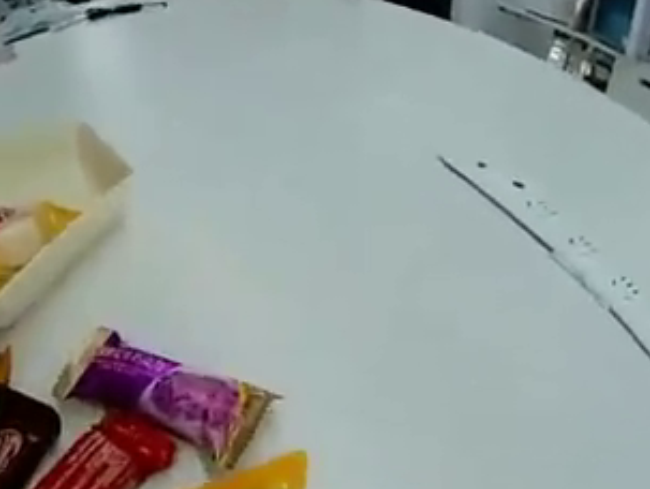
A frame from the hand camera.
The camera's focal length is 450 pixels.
Along the camera's viewing axis, pixel <16, 76> is 22.7 inches out.
Pixel <391, 41> lies at a distance from the cream hexagonal tray @ <93, 157> of about 22.4 inches.
Looking at pixel <303, 108> and pixel <243, 397>, the camera sits closer to pixel <243, 397>.
